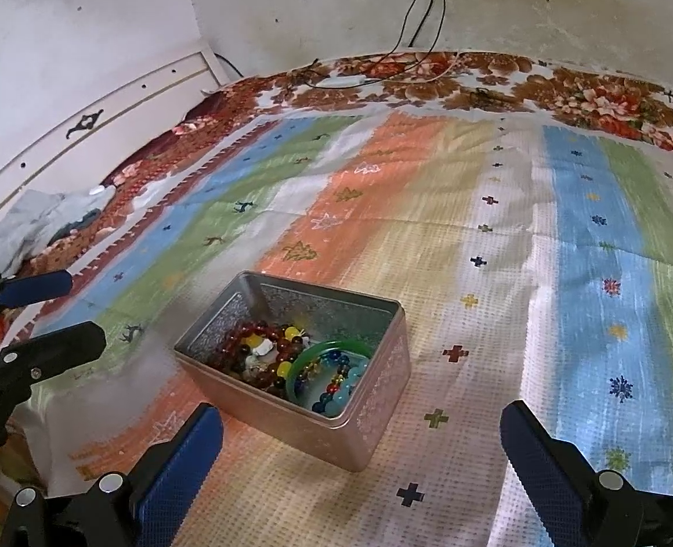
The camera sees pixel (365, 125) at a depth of 27 in.
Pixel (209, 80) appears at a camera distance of 47 in.
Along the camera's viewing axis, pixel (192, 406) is 11 in out.
